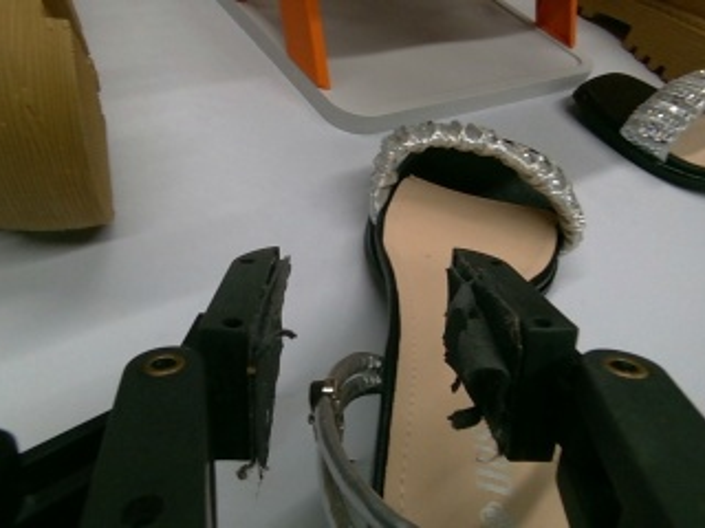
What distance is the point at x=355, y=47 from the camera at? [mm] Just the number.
316
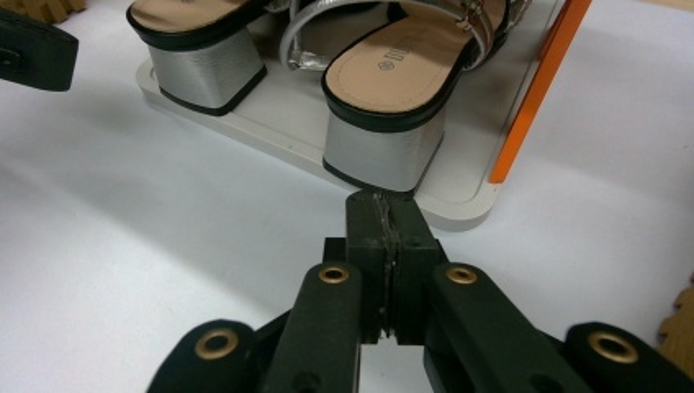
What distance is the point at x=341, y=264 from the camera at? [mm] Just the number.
72
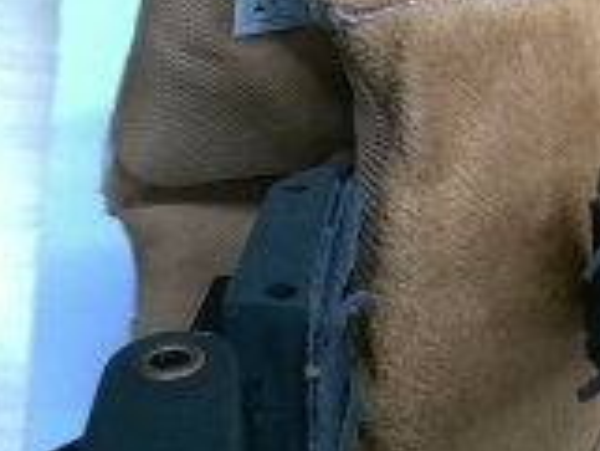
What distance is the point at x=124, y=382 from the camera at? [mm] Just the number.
71
